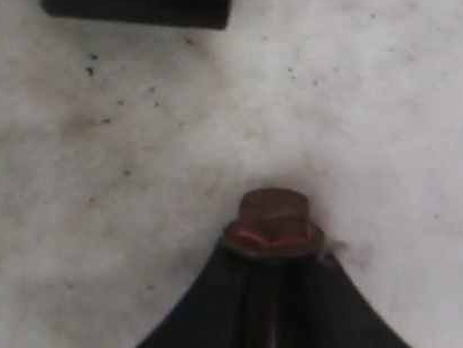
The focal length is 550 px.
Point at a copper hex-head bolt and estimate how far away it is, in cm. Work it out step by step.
Pixel: (275, 228)
Opposite edges: (230, 224), (315, 224)
Span in the image = 315 − 230 = 85 px
Physical span ≈ 1.7 cm
Depth = focal length × physical span ÷ span in the image = 550 × 1.7 ÷ 85 = 11.0 cm
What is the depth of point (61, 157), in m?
0.112
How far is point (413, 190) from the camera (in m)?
0.127
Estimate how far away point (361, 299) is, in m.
0.088
